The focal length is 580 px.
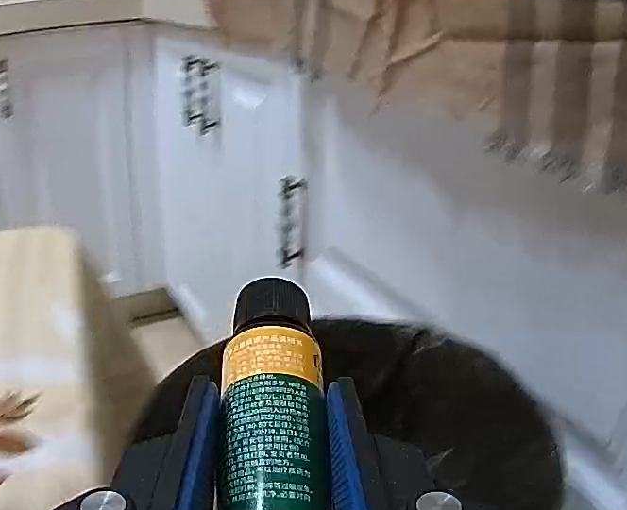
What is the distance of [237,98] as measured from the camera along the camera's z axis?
2.638ft

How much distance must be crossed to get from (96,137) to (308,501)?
1159mm

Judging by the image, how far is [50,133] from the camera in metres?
1.073

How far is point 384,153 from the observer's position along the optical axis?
54.9 cm

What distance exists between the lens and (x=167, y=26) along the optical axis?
100.0 cm

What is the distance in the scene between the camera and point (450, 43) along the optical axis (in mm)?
370

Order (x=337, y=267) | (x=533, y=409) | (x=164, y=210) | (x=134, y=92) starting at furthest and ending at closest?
(x=164, y=210), (x=134, y=92), (x=337, y=267), (x=533, y=409)

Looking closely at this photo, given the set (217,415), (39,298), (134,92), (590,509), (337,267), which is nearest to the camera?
(217,415)

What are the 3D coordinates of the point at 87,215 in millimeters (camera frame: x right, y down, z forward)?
(-489, -85, 1196)

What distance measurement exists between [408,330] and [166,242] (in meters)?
0.950

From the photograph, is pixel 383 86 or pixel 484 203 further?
pixel 484 203

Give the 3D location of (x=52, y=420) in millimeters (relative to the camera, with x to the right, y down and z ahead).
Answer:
(-116, 75, 235)

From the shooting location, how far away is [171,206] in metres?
1.197

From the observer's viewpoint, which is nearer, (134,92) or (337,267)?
(337,267)

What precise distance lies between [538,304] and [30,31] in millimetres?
1008

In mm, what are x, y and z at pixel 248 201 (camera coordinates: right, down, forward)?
(-93, -77, 837)

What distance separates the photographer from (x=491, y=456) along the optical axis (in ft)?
1.249

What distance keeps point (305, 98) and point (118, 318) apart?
33.5 centimetres

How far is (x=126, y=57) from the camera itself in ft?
3.566

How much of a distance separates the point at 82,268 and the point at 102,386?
12.4cm

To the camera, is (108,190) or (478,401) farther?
(108,190)

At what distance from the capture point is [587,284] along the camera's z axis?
37.5 centimetres

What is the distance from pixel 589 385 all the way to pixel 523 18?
0.259 m
